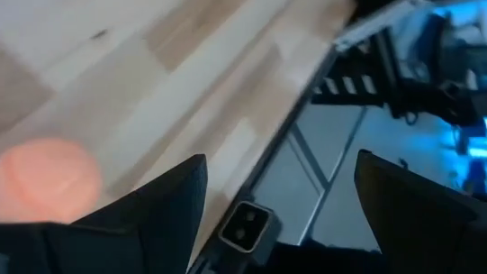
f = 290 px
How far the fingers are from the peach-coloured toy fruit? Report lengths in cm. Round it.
13
